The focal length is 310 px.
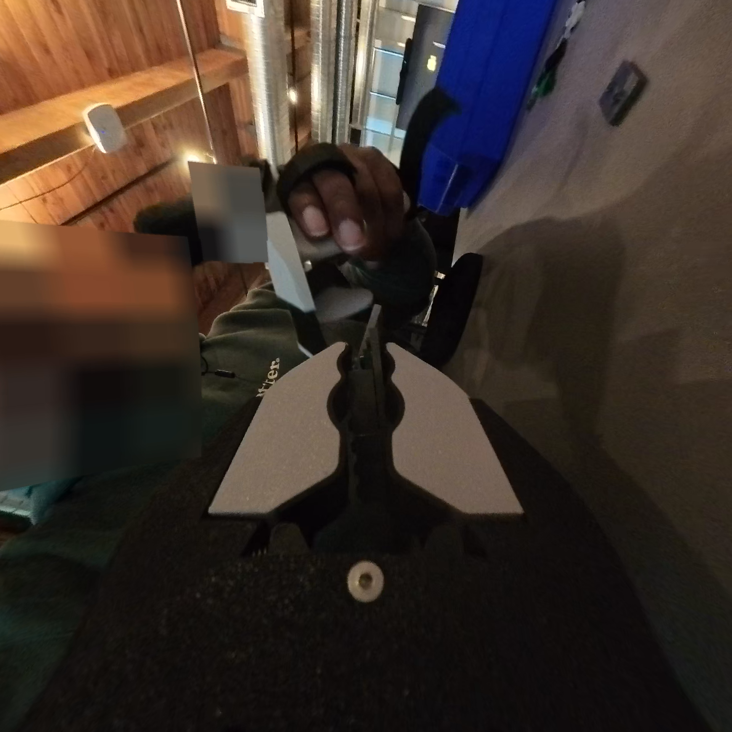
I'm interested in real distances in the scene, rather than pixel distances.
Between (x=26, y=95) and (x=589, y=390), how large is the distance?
11.379ft

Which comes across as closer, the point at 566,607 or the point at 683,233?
the point at 566,607

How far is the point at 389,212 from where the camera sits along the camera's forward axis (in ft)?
0.673

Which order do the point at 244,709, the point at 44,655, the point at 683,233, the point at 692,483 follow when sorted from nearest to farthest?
the point at 244,709 < the point at 692,483 < the point at 683,233 < the point at 44,655

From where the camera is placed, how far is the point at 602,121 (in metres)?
0.155

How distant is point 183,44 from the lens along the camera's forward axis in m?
2.945

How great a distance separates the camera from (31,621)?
0.203 meters

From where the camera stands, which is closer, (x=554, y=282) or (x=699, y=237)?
(x=699, y=237)

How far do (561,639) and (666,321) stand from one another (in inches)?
3.38

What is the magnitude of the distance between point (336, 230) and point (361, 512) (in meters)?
0.210

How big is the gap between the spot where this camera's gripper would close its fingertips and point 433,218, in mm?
819

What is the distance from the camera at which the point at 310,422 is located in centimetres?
8.5

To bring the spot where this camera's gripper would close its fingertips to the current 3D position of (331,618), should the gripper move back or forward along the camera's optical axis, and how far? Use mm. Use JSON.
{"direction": "back", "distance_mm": 99}

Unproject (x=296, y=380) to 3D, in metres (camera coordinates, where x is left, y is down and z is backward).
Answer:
(0.023, 0.005, -0.102)

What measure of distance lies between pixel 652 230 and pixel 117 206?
3803 millimetres

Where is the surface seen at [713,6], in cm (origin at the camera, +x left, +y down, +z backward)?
(-11.6, -12.0, -10.2)

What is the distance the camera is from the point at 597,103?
0.165 m

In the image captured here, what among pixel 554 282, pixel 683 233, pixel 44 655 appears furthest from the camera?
pixel 44 655

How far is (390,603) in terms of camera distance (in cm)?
4.7

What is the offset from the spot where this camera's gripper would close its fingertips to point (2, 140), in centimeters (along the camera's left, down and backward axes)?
(205.6, -126.8, -159.4)

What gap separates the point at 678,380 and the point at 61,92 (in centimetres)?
363.2

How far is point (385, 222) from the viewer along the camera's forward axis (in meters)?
0.209

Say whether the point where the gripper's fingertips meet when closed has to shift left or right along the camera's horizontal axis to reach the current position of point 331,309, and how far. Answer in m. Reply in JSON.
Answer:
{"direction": "left", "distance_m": 0.023}

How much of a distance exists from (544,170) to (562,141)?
0.019m

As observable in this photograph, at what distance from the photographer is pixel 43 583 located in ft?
0.720

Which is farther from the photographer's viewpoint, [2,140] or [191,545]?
[2,140]

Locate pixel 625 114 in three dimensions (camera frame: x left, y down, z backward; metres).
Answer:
(-0.114, -0.111, -0.135)
